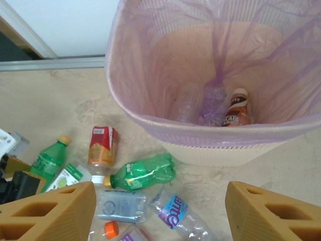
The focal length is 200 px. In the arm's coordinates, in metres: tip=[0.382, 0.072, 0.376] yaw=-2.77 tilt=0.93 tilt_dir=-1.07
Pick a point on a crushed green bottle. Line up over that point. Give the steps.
Crushed green bottle: at (143, 173)
Going straight down, the gripper lands at: (189, 208)
Offset right in the picture ≈ -0.090 m
Offset up in the picture ≈ 0.065 m
Picture right, in the arm's axes = (cos(yaw), sin(yaw)) = (cos(-2.77), sin(-2.77)) = (-0.932, -0.363)
Picture up, in the arm's axes = (-sin(yaw), cos(yaw)) = (0.363, -0.932)
Move = offset right · picture right + offset up · picture up = -0.090 · (-0.932, -0.363) + 0.065 · (0.363, -0.932) = (0.107, -0.028) m
Target = tip + move = (0.382, 0.072) + (0.107, -0.028) = (0.489, 0.044) m
Length of the move = √(0.107² + (-0.028)²) = 0.111 m
Lined up already (within 0.02 m)? 0.111 ≥ 0.02, so no
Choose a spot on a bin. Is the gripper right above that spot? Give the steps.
Bin: at (215, 131)
Going straight down, the gripper lands at: (189, 208)
Offset right in the picture ≈ 0.035 m
Offset up in the picture ≈ 0.050 m
Picture right, in the arm's axes = (cos(yaw), sin(yaw)) = (cos(-2.77), sin(-2.77)) = (-0.932, -0.363)
Picture up, in the arm's axes = (-sin(yaw), cos(yaw)) = (0.363, -0.932)
Move = offset right · picture right + offset up · picture up = 0.035 · (-0.932, -0.363) + 0.050 · (0.363, -0.932) = (-0.014, -0.059) m
Target = tip + move = (0.382, 0.072) + (-0.014, -0.059) = (0.368, 0.013) m
Length of the move = √((-0.014)² + (-0.059)²) = 0.061 m
Lined up (within 0.02 m)? 0.061 ≥ 0.02, so no
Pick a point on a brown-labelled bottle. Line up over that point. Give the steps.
Brown-labelled bottle: at (236, 107)
Going straight down, the gripper lands at: (189, 208)
Offset right in the picture ≈ 0.115 m
Offset up in the picture ≈ 0.198 m
Picture right, in the arm's axes = (cos(yaw), sin(yaw)) = (cos(-2.77), sin(-2.77)) = (-0.932, -0.363)
Picture up, in the arm's axes = (-sin(yaw), cos(yaw)) = (0.363, -0.932)
Move = offset right · picture right + offset up · picture up = 0.115 · (-0.932, -0.363) + 0.198 · (0.363, -0.932) = (-0.035, -0.226) m
Target = tip + move = (0.382, 0.072) + (-0.035, -0.226) = (0.347, -0.154) m
Length of the move = √((-0.035)² + (-0.226)²) = 0.229 m
Lined up already (within 0.02 m)? 0.229 ≥ 0.02, so no
